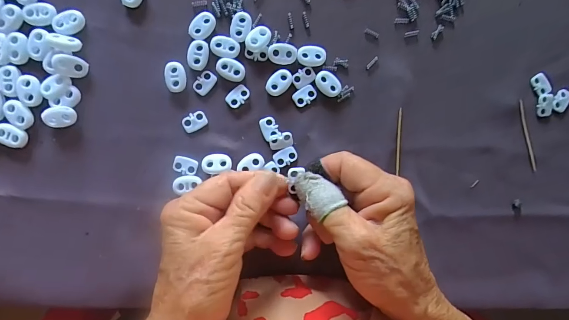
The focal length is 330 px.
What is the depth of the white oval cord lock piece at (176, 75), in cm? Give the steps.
Endpoints: (175, 61), (175, 93)
Real size ≈ 2.4 cm
Size in pixels = 93 − 61 = 32 px
Depth = focal length × real size ÷ size in pixels = 330 × 2.4 ÷ 32 = 24.8 cm
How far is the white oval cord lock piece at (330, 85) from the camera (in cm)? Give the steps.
Endpoints: (317, 73), (338, 94)
Real size ≈ 2.3 cm
Size in pixels = √((338 − 317)² + (94 − 73)²) = 30 px
Depth = focal length × real size ÷ size in pixels = 330 × 2.3 ÷ 30 = 25.3 cm
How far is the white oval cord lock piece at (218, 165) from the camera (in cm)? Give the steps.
Endpoints: (201, 164), (232, 164)
Real size ≈ 2.4 cm
Size in pixels = 232 − 201 = 31 px
Depth = focal length × real size ÷ size in pixels = 330 × 2.4 ÷ 31 = 25.5 cm
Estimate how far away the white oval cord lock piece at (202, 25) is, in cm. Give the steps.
Endpoints: (202, 12), (202, 40)
Real size ≈ 2.1 cm
Size in pixels = 40 − 12 = 28 px
Depth = focal length × real size ÷ size in pixels = 330 × 2.1 ÷ 28 = 24.8 cm
